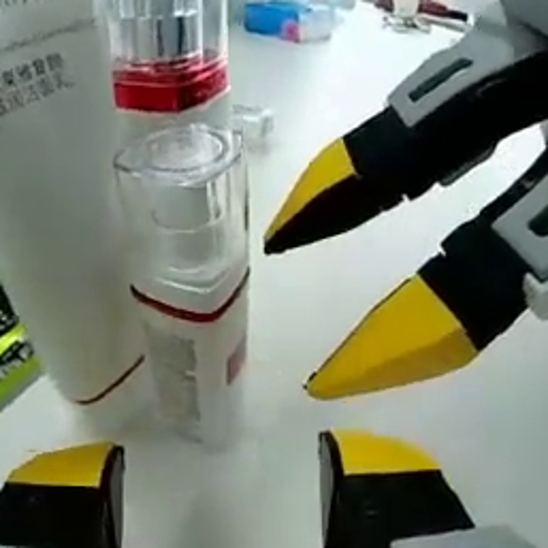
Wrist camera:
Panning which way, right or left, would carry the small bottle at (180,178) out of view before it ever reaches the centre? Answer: right
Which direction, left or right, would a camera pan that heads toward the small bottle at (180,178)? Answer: left
